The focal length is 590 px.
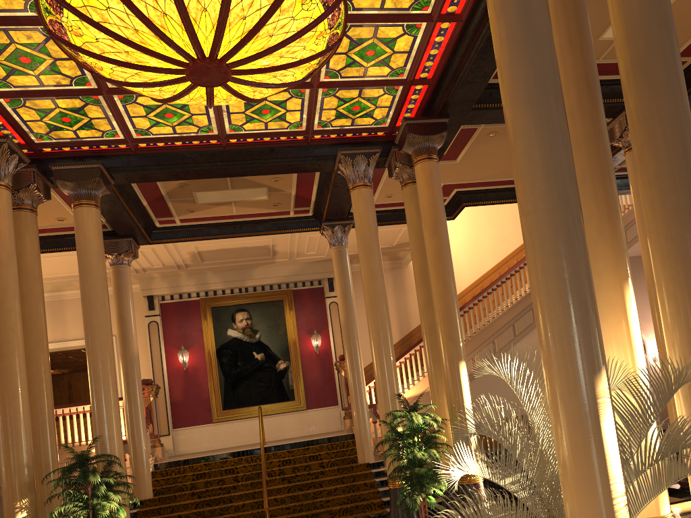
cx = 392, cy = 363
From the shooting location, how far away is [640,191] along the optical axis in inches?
144

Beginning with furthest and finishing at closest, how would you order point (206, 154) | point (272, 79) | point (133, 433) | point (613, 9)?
point (133, 433)
point (206, 154)
point (272, 79)
point (613, 9)

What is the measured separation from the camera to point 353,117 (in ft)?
27.8

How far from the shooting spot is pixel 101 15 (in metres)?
5.28

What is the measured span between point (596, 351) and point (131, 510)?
32.6ft

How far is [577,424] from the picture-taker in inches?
126

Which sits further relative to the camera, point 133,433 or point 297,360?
point 297,360

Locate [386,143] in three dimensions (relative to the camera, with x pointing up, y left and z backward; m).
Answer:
(3.49, 0.13, -9.30)

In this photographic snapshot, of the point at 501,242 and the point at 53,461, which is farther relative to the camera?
the point at 501,242

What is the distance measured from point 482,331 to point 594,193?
9.62 m

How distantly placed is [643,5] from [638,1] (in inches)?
1.8

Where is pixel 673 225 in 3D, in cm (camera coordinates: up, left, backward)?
(81, -165, -346)

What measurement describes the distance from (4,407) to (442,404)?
5678mm

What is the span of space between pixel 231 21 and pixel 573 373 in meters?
4.66

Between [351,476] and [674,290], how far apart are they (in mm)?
8584

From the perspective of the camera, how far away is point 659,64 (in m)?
3.50

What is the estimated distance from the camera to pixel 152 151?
8529 mm

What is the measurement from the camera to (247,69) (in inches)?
239

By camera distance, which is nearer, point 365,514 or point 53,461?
point 53,461

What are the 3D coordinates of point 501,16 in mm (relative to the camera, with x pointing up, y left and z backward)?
(2027, -610, -3426)

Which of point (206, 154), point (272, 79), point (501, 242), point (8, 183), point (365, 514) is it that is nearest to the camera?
point (272, 79)

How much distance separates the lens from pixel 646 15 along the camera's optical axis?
11.6ft

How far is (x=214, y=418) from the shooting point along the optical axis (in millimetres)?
15915
